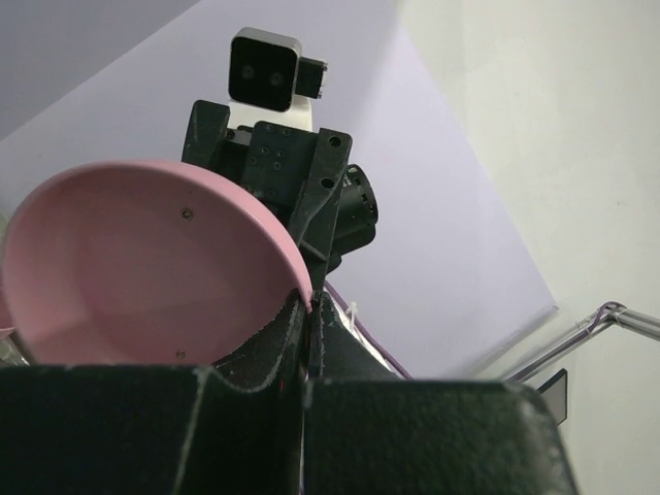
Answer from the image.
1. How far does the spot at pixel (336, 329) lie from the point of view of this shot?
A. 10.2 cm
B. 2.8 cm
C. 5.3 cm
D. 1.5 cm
A. 10.2 cm
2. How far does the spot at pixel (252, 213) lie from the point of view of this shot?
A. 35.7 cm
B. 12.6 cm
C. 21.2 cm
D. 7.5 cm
B. 12.6 cm
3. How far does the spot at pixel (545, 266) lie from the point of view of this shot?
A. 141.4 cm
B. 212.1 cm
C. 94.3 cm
C. 94.3 cm
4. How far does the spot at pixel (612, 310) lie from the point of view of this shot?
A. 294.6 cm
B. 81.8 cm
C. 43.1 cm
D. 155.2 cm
B. 81.8 cm
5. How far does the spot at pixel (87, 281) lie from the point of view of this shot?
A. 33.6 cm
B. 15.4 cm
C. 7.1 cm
B. 15.4 cm
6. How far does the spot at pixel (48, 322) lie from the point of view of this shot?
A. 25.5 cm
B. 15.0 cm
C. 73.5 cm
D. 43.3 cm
B. 15.0 cm
